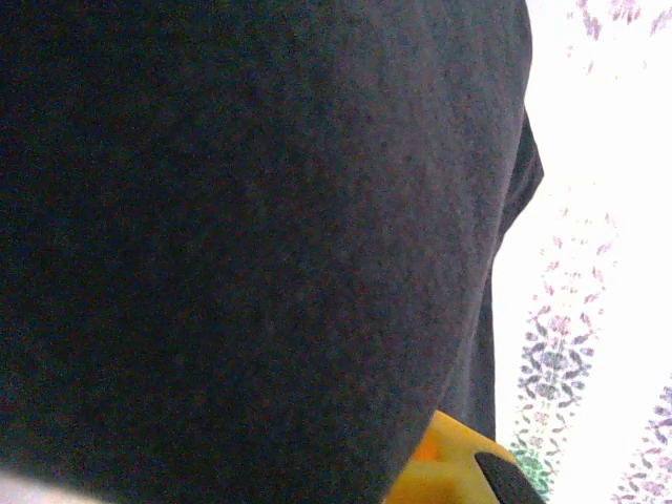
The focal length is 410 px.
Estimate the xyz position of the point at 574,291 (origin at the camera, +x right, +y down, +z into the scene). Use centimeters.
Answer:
(23.8, 3.5, 39.8)

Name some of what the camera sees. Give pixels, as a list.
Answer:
- black cloth [252, 231]

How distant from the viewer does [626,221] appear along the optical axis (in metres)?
0.334

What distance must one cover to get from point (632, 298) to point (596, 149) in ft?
0.499

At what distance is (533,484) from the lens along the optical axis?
2.102 ft

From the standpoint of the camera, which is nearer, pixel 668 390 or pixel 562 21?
pixel 562 21

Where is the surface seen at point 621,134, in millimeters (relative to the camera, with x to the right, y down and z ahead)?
(214, -88, 299)

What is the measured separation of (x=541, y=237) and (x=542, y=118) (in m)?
0.114

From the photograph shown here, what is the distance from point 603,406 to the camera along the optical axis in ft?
1.539

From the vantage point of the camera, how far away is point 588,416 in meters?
0.491

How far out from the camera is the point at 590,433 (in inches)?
19.98

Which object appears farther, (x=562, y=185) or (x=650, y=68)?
(x=562, y=185)

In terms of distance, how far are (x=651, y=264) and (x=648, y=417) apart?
0.213 meters

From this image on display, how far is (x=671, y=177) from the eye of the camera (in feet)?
0.985

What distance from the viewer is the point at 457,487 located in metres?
0.057

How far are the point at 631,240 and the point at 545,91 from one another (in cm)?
14.8

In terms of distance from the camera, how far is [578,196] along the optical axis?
342 mm

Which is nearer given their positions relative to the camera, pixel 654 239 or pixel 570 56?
pixel 570 56
